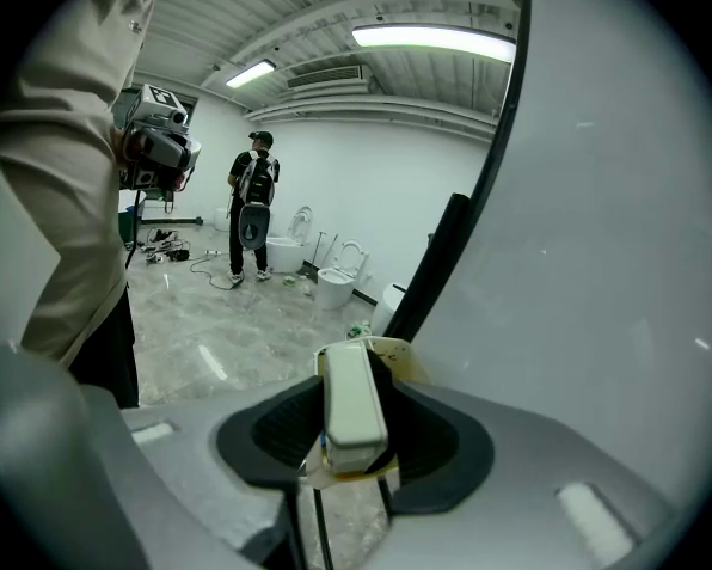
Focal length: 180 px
Input: Can you tell how far point (x=509, y=230) is from the camera in m?
Output: 0.10m.
Input: What's the distance to point (x=375, y=240) from the camera position in m?
Output: 2.40m.
Input: Which is the closer of the two, point (x=240, y=368) or point (x=427, y=378)?
Output: Point (x=427, y=378).
Input: Point (x=357, y=133) is how far from the camera in m?
Output: 2.18m.
